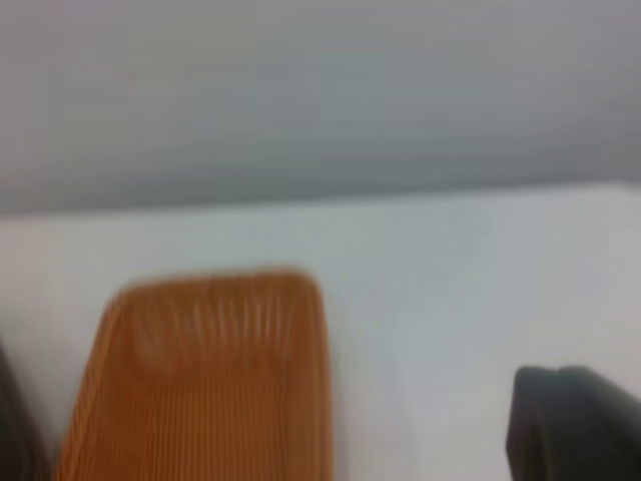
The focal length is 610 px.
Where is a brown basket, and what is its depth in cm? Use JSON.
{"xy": [181, 361], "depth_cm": 58.0}
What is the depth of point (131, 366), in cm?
54.8
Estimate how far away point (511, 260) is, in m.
0.702
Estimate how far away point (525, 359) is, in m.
0.602
